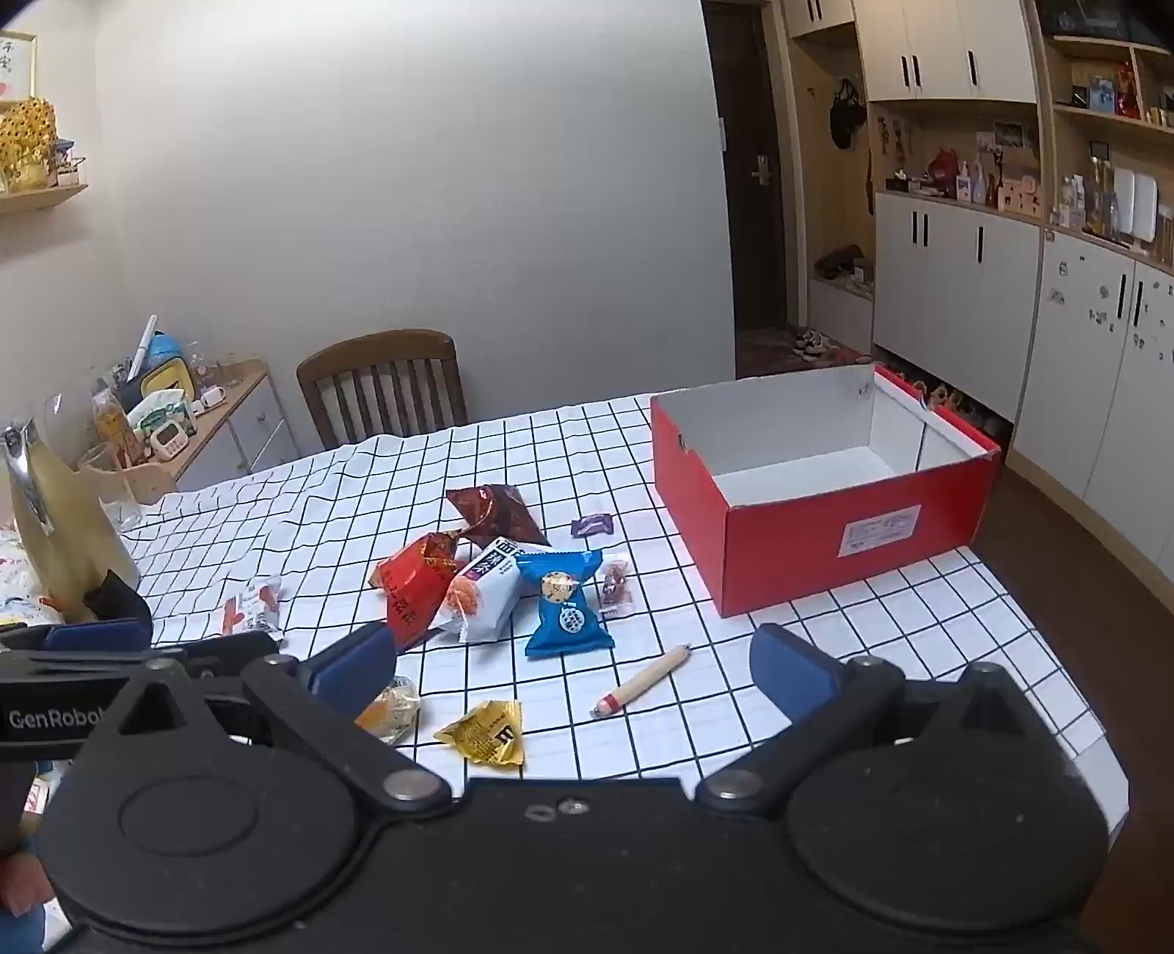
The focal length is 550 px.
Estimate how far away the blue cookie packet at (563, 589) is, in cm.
41.5
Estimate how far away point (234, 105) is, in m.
0.840
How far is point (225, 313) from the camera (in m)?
1.108
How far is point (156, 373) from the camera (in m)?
0.907
